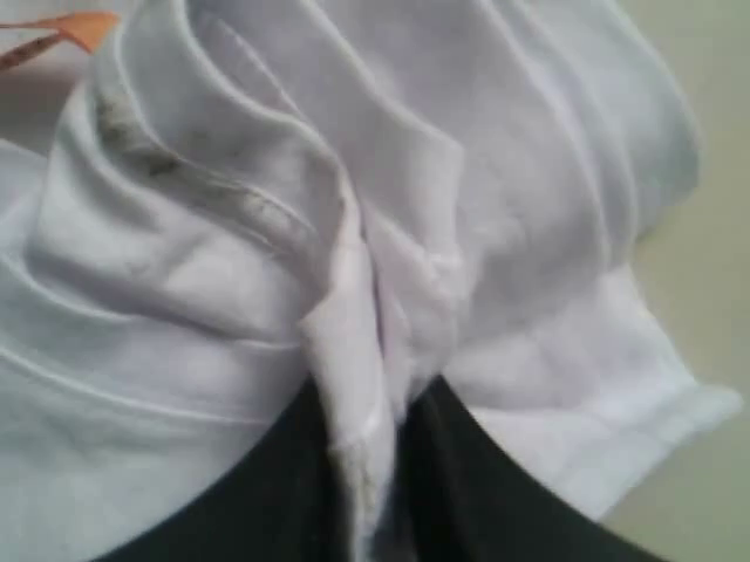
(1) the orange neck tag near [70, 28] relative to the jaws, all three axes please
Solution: 7 centimetres left, 7 centimetres up, 5 centimetres forward
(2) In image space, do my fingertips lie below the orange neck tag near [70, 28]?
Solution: yes
